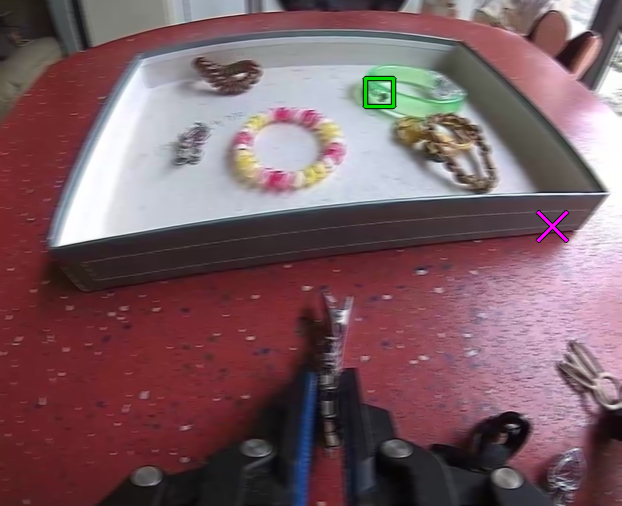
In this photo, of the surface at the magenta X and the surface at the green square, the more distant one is the surface at the green square.
